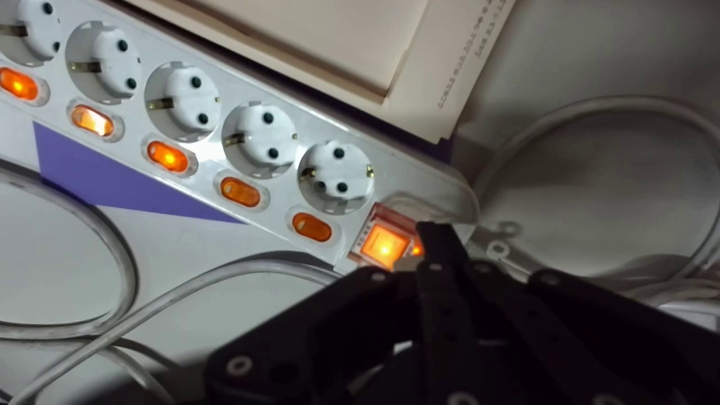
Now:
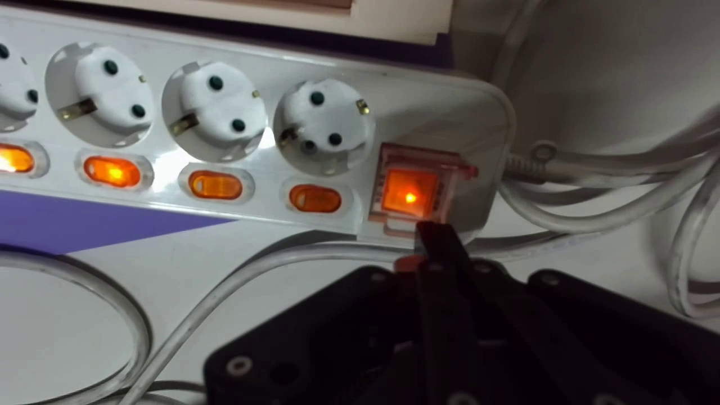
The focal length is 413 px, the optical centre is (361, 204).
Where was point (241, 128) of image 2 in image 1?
[274, 156]
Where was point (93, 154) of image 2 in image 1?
[158, 140]
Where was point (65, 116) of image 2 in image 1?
[151, 106]
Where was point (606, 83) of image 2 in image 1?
[563, 212]
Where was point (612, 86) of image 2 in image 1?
[568, 217]
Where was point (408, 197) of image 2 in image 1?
[383, 249]
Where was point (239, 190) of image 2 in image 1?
[256, 202]
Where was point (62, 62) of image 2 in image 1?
[164, 69]
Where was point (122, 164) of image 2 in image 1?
[177, 154]
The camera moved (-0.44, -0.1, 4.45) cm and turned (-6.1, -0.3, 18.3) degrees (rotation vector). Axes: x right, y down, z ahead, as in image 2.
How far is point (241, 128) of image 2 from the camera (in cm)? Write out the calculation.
Same point in image 1: (274, 156)
Lens distortion: small
Without the rotation = (274, 156) rotated by (6.1, 0.3, -18.3) degrees = (257, 142)
Shift in x = 257 − 241 = 16 px
Pixels from centre = 257 − 361 = -104 px
Depth = (focal length × move right − pixels from centre × move ahead) / shift = (413 × (-0.44) − (-104) × 4.45) / 16 = (-181.72 − (-462.8)) / 16 = 281.08 / 16 = 17.6 cm
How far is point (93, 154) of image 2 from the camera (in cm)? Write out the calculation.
Same point in image 1: (158, 140)
Lens distortion: small
Without the rotation = (158, 140) rotated by (6.1, 0.3, -18.3) degrees = (141, 163)
Shift in x = 141 − 93 = 48 px
Pixels from centre = 141 − 361 = -220 px
Depth = (focal length × move right − pixels from centre × move ahead) / shift = (413 × (-0.44) − (-220) × 4.45) / 48 = (-181.72 − (-979)) / 48 = 797.28 / 48 = 16.6 cm
